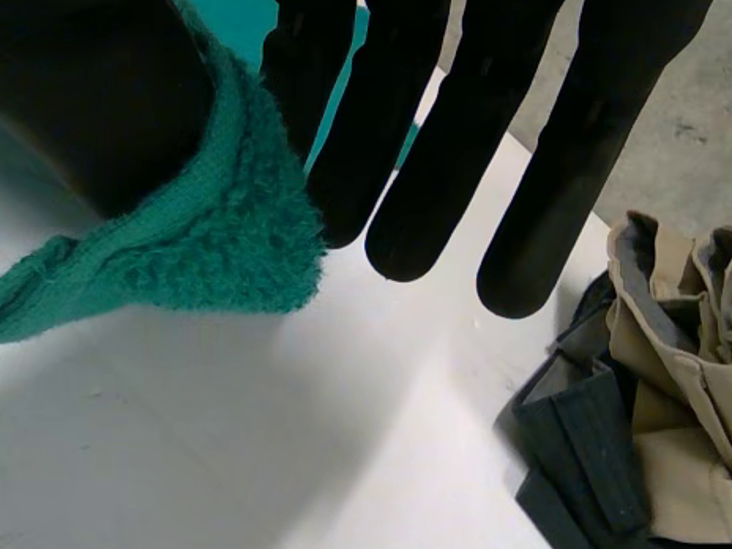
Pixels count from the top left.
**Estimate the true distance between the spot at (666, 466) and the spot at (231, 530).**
17.0 centimeters

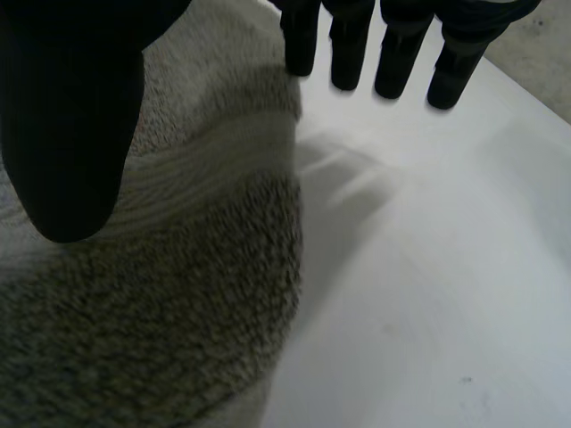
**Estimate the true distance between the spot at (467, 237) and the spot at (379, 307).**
10.3 centimeters

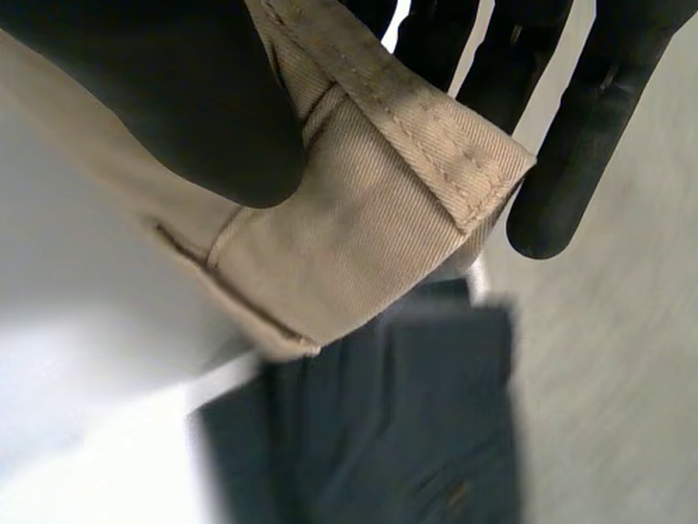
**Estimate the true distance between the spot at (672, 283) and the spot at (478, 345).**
30.6 centimeters

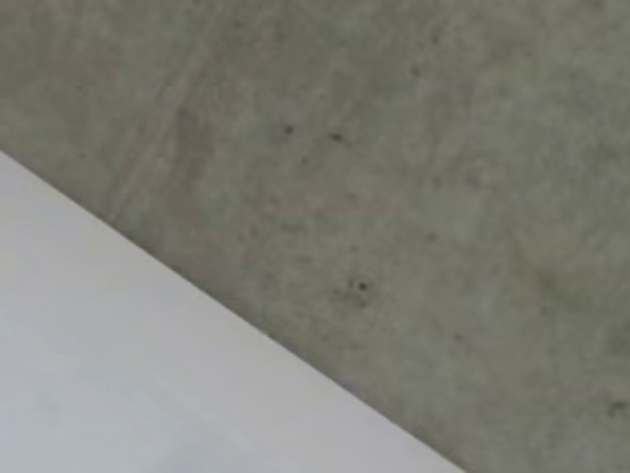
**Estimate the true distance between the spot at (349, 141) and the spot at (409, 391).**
20.0 centimeters

